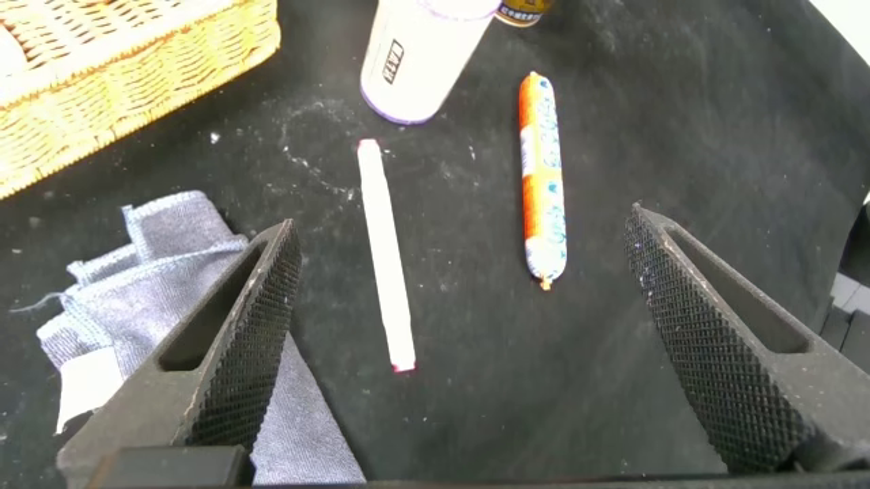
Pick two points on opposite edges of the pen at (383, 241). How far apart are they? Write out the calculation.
Actual size ≈ 15.7 cm
Endpoints: (366, 138), (405, 372)
Size in pixels = sqrt((405 - 366)^2 + (372 - 138)^2) = 237 px
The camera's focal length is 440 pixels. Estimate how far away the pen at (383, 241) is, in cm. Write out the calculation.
Depth = focal length * actual size / size in pixels = 440 * 15.7 / 237 = 29.1 cm
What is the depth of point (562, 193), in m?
0.35
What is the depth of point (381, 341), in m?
0.27
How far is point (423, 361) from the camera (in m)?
0.27
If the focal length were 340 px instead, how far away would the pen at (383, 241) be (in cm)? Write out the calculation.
Depth = focal length * actual size / size in pixels = 340 * 15.7 / 237 = 22.5 cm
